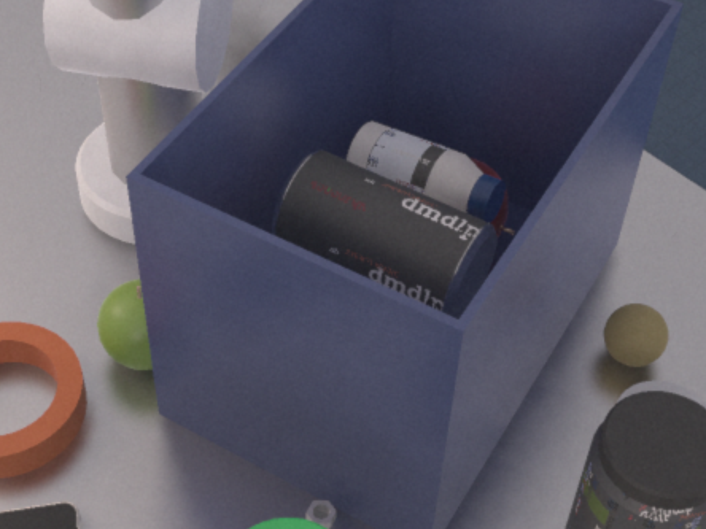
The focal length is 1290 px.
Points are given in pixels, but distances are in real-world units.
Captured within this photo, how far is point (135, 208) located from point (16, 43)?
45.6 centimetres

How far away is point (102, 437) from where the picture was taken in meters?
0.83

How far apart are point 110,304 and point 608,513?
34.3 centimetres

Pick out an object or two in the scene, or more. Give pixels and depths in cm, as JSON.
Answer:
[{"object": "jar", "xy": [646, 496], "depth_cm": 68.4}, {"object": "can", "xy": [385, 232], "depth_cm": 74.2}, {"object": "bottle", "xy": [428, 170], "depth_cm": 83.1}]

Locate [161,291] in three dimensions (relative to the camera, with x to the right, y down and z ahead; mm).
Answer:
(-110, 16, 741)

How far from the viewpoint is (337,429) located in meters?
0.74

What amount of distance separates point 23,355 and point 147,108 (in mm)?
186

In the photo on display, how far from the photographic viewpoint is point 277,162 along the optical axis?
839 mm

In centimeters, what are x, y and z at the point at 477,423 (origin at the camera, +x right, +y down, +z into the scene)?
(7.2, 9.2, 75.1)

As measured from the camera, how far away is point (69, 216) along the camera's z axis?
37.80 inches

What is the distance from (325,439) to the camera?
2.480 ft

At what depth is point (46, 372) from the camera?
86.5 cm

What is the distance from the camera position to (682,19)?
2.65m

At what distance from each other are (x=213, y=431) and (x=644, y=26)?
1.226 feet

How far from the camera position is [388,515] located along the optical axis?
2.549ft
